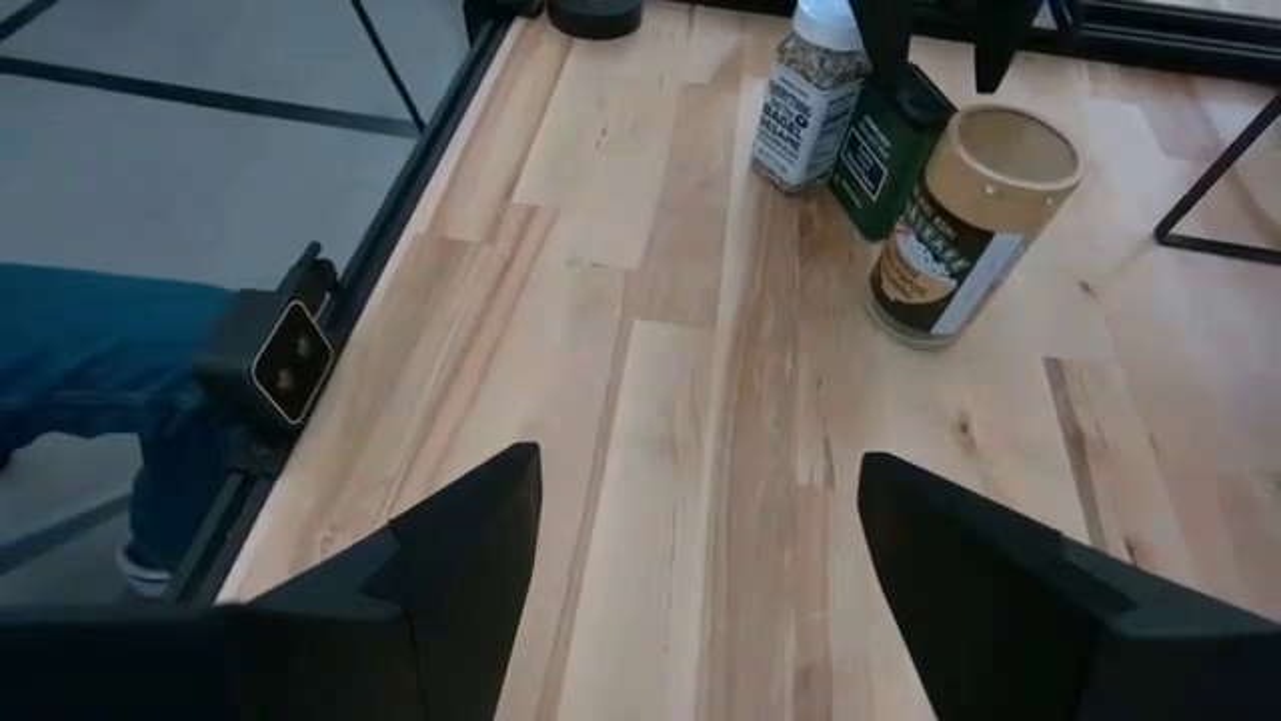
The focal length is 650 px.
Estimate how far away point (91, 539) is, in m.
1.081
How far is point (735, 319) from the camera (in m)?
0.353
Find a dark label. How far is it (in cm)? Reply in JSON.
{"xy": [969, 221], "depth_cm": 27.9}
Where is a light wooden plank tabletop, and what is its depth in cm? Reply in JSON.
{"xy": [661, 401], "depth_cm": 32.0}
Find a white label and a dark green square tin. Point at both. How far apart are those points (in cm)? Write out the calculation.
White label: pixel (805, 117), depth ≈ 36.8 cm
Dark green square tin: pixel (881, 165), depth ≈ 36.2 cm
Offset across the image ≈ 5.0 cm
Depth offset = 36.8 − 36.2 = 0.6 cm
Distance = √(offset across the image² + depth offset²) = √(5.0² + 0.6²) = 5.0 cm
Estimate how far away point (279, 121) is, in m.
1.762
